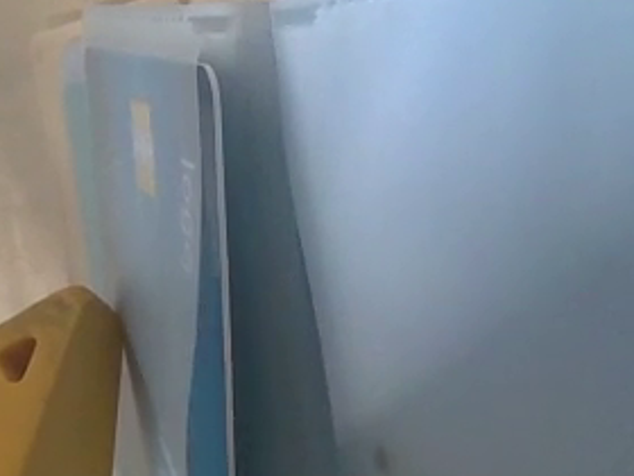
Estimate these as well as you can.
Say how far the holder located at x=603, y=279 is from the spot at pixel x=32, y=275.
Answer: 16.9 cm
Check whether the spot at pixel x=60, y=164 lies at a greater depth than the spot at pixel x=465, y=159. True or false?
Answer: true
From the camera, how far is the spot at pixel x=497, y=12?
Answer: 6.3 cm
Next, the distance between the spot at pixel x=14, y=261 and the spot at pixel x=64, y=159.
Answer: 6.5 cm
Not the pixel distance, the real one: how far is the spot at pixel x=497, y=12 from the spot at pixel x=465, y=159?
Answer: 1.2 cm
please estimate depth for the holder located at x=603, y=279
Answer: 6.1 cm
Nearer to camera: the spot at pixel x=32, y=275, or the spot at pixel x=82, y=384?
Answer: the spot at pixel x=82, y=384
